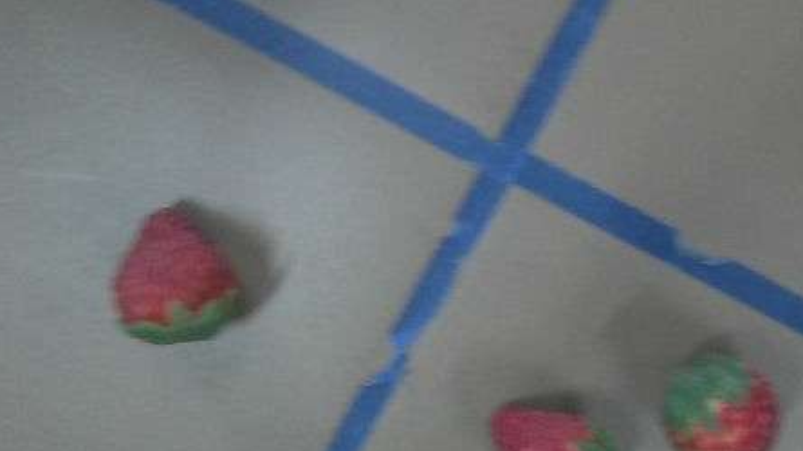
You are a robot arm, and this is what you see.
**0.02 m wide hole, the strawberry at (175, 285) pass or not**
no

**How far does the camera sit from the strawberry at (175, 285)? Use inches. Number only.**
8.4

